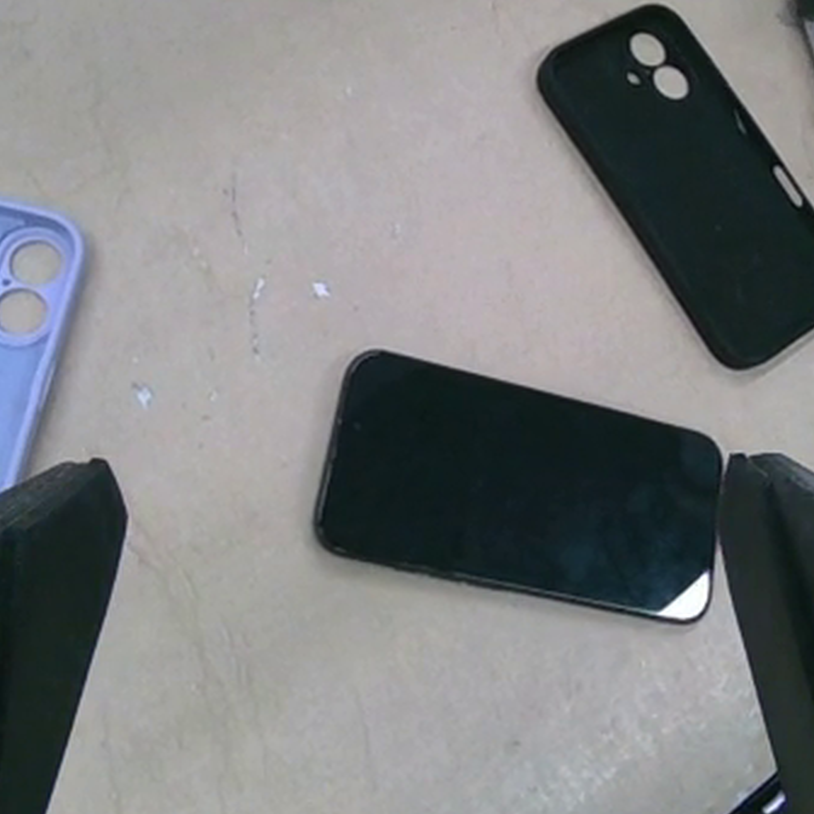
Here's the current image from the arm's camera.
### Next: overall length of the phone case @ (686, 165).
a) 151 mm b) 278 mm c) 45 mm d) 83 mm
a

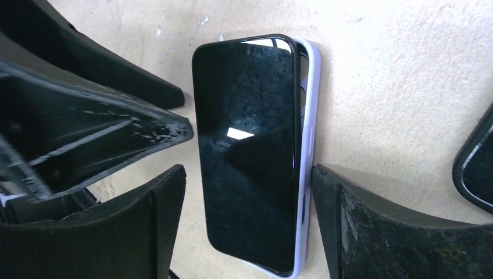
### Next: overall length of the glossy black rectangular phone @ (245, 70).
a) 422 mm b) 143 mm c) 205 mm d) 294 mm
b

